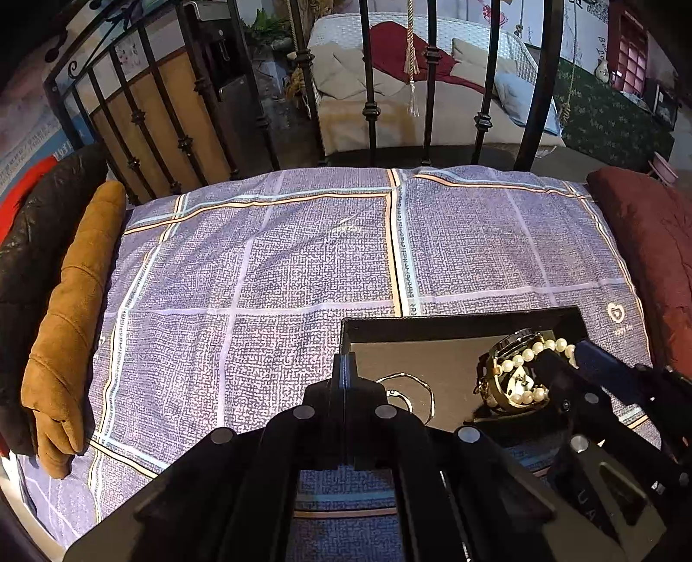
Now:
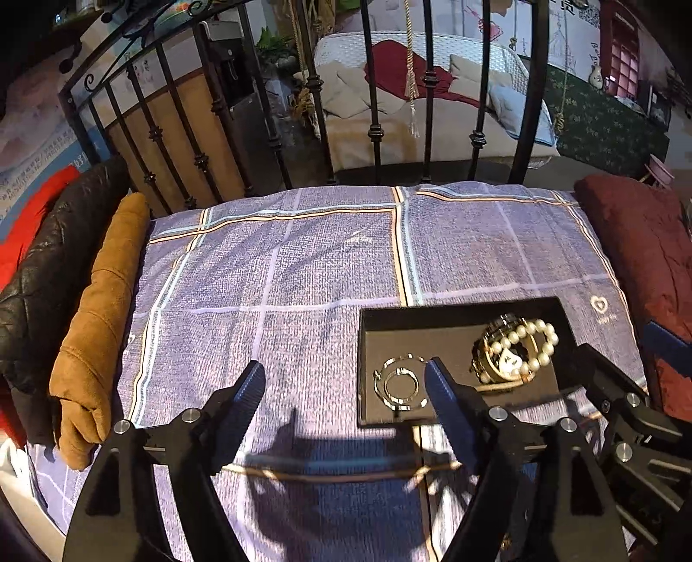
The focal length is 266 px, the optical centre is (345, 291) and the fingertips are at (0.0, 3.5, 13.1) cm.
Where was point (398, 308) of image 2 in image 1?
[390, 318]
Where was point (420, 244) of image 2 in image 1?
[419, 236]
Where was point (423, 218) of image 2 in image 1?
[422, 206]
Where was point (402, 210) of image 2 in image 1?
[398, 195]
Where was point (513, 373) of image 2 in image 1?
[524, 398]
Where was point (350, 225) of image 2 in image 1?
[337, 211]
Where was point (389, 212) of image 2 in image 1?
[383, 197]
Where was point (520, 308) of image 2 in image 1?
[535, 318]
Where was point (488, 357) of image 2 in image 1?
[496, 379]
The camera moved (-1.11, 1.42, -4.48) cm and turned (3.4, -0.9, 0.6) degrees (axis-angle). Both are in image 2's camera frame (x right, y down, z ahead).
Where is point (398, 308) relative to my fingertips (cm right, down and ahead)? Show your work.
In image 1: (390, 318)
Lens distortion: small
Corrected for the turn = (390, 318) rotated by (-3.4, 0.9, -0.6) degrees = (395, 334)
Shift in y = 334 - 308 = 26 px
Pixels from centre = 334 - 291 = 43 px
Depth = (focal length * move down - pixels from centre * move ahead) / shift = (266 * 1.42 - 43 * (-4.48)) / 26 = (377.72 - (-192.64)) / 26 = 570.36 / 26 = 21.9 cm
Right of the camera = (x - centre x) * depth / focal length = (398 - 345) * 21.9 / 266 = 4.4 cm
Down from the camera = (y - centre y) * depth / focal length = (308 - 291) * 21.9 / 266 = 1.4 cm
From the fingertips = (right, down, depth) - fingertips = (4.4, 1.4, 21.9) - (0.0, 3.5, 13.1) = (4.4, -2.1, 8.8) cm
Between the fingers? no
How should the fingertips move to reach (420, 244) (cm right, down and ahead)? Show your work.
In image 1: (419, 236)
Lens distortion: small
Corrected for the turn = (419, 236) rotated by (-3.4, 0.9, -0.6) degrees = (422, 251)
Shift in y = 251 - 244 = 7 px, too small to triangulate
Estimated depth ~ 30.2 cm
Right of the camera ~ 8.8 cm
Down from the camera ~ -5.5 cm
From the fingertips = (right, down, depth) - fingertips = (8.8, -5.5, 30.2) - (0.0, 3.5, 13.1) = (8.8, -9.0, 17.1) cm
Between the fingers? no
